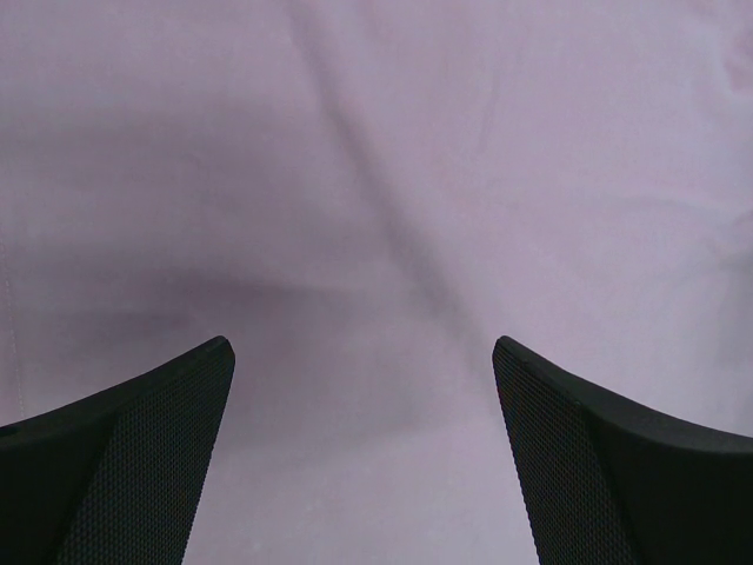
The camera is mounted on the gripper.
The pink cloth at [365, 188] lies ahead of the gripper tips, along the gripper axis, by 0.065 meters.
